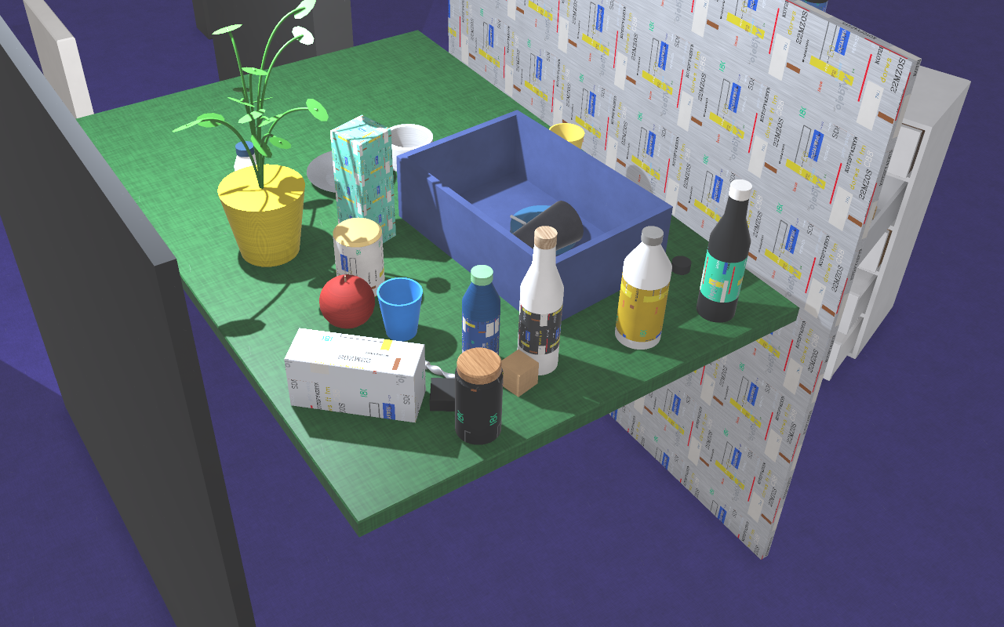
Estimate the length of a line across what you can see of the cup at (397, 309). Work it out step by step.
True size ≈ 5.6 cm
Endpoints: (380, 309), (420, 309)
Size in the image = 420 − 380 = 40 px
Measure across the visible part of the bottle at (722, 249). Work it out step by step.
True size ≈ 5.9 cm
Endpoints: (707, 246), (747, 254)
Size in the image = √((747 − 707)² + (254 − 246)²) = 41 px
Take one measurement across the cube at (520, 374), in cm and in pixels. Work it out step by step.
True size ≈ 5.4 cm
Endpoints: (508, 356), (530, 388)
Size in the image = √((530 − 508)² + (388 − 356)²) = 39 px
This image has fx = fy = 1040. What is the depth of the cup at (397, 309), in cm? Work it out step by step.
Distance = focal length × true size ÷ size in the image = 1040 × 5.6 ÷ 40 = 145.6 cm
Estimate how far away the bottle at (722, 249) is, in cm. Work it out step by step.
Distance = focal length × true size ÷ size in the image = 1040 × 5.9 ÷ 41 = 149.7 cm
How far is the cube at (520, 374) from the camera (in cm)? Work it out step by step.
Distance = focal length × true size ÷ size in the image = 1040 × 5.4 ÷ 39 = 144.0 cm
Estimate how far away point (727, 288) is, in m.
1.56
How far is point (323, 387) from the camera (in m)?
1.41
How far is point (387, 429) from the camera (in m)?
1.41
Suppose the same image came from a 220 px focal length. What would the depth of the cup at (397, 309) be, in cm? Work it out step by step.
Distance = focal length × true size ÷ size in the image = 220 × 5.6 ÷ 40 = 30.8 cm
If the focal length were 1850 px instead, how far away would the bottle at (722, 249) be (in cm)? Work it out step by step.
Distance = focal length × true size ÷ size in the image = 1850 × 5.9 ÷ 41 = 266.2 cm
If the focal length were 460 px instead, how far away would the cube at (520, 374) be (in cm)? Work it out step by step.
Distance = focal length × true size ÷ size in the image = 460 × 5.4 ÷ 39 = 63.7 cm
